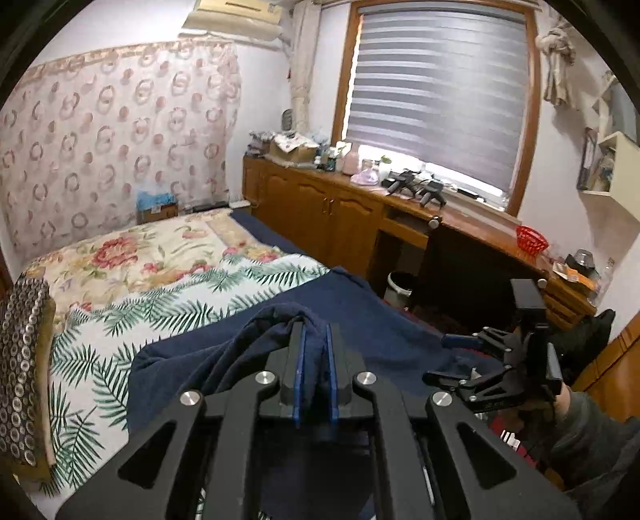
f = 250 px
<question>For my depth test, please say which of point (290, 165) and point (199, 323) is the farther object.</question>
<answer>Point (290, 165).</answer>
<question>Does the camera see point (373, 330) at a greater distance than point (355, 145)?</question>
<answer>Nope.</answer>
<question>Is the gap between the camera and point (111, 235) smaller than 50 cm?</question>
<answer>Nope.</answer>
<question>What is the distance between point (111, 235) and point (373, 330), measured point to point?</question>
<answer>Roughly 145.7 cm.</answer>
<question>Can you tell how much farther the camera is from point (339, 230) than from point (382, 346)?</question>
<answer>Roughly 124.4 cm.</answer>
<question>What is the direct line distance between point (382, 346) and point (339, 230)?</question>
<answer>Roughly 129.1 cm.</answer>
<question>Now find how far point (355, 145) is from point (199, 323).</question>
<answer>Roughly 167.0 cm.</answer>
